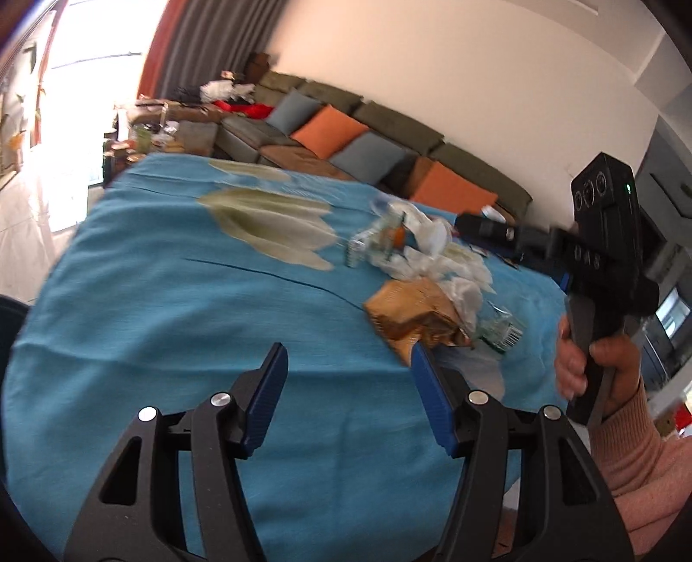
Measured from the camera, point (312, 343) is 0.153 meters away.
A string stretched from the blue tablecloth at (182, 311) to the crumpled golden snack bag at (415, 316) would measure 0.161 meters.
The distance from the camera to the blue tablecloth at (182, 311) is 0.127 meters.
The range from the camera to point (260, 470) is 0.087 meters.
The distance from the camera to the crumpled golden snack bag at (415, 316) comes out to 0.198 meters.
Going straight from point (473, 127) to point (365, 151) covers 0.795 meters.
